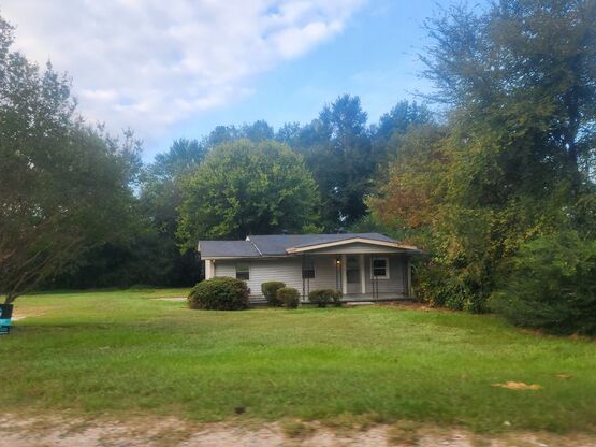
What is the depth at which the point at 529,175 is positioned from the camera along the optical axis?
16.1 m

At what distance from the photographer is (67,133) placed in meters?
14.0

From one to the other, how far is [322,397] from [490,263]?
12795 millimetres

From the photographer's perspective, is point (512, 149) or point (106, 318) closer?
point (512, 149)

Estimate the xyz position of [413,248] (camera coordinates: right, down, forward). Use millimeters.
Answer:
(5128, 1117, 25954)

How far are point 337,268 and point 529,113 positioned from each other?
1413cm

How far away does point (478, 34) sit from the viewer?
16.8 meters

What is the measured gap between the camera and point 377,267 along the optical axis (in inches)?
1098

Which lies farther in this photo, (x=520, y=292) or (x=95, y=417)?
(x=520, y=292)

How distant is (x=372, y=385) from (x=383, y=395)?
57 centimetres

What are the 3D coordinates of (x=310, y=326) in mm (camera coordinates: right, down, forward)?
(342, 2730, 15583)

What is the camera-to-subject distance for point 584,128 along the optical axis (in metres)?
15.2

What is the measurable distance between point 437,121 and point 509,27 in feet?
23.3

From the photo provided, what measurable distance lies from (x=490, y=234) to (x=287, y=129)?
55.4 meters

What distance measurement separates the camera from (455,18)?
17.2 m

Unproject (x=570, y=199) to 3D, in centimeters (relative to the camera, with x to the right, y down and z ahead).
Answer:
(691, -61, 1490)

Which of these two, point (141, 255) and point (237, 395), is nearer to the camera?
point (237, 395)

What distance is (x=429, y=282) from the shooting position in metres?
23.4

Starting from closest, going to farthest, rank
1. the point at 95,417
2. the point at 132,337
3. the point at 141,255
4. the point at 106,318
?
the point at 95,417 → the point at 132,337 → the point at 106,318 → the point at 141,255

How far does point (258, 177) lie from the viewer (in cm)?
4556

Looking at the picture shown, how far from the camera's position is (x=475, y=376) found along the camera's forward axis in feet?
25.9

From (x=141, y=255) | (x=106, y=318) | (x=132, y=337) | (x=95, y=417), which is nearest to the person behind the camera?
(x=95, y=417)

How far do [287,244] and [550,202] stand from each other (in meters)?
15.2
